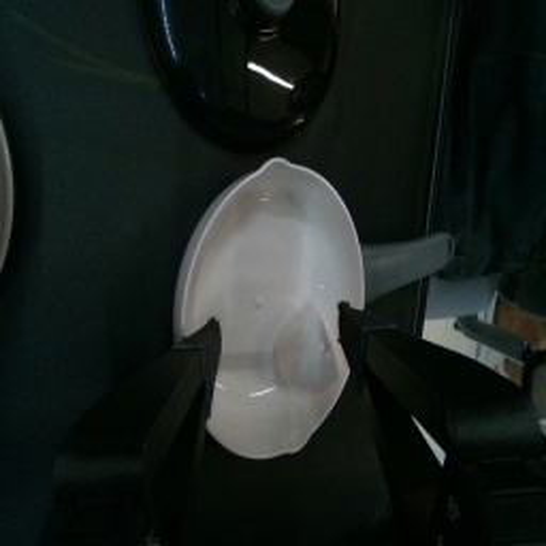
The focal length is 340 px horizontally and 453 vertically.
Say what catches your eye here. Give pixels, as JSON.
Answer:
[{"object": "pan", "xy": [261, 259]}]

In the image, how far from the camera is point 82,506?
0.224 ft

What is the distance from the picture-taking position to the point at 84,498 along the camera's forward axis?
68mm

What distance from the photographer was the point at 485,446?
0.235 feet
